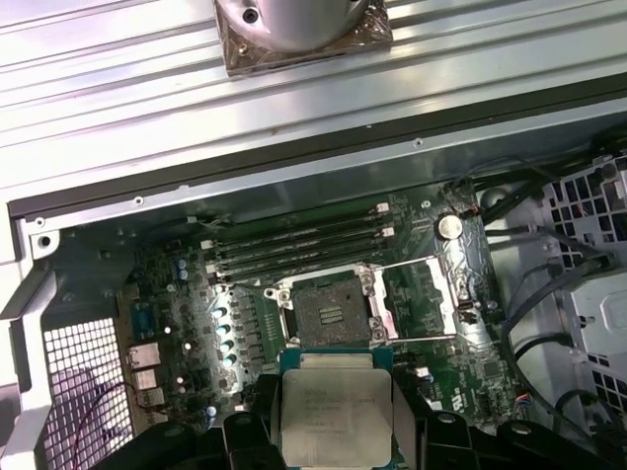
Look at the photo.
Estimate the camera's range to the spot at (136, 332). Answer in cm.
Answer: I'd say 31.6 cm.
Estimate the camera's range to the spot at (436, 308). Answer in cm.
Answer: I'd say 32.8 cm.
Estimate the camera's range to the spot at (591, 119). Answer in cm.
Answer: I'd say 19.5 cm.
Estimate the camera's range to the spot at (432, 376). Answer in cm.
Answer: I'd say 32.3 cm.
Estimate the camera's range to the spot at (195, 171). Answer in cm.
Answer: I'd say 19.0 cm.
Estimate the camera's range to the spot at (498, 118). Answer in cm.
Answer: I'd say 18.9 cm.
